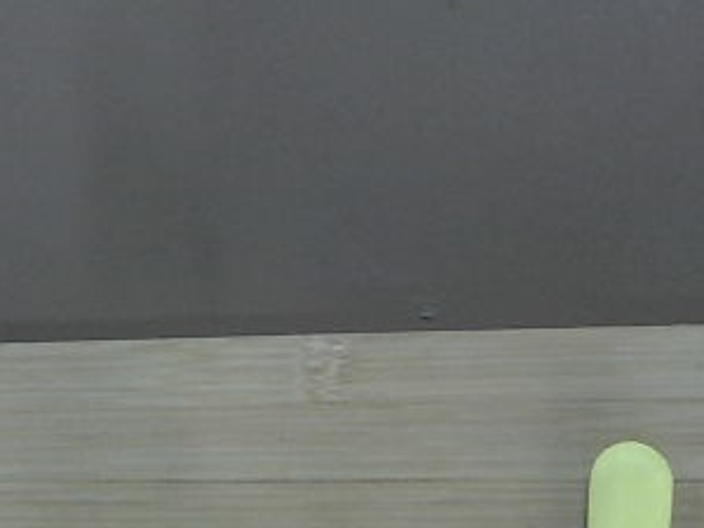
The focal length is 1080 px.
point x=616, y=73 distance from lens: 32 centimetres
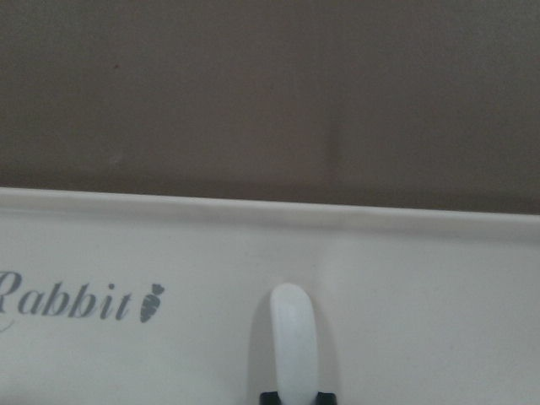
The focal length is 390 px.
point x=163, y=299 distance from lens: 17 centimetres
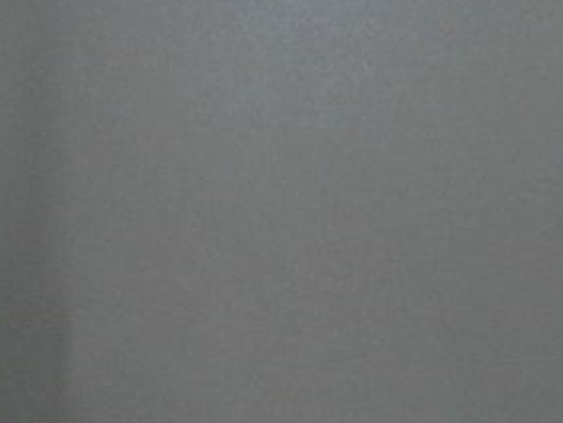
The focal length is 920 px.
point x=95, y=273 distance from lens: 23 centimetres
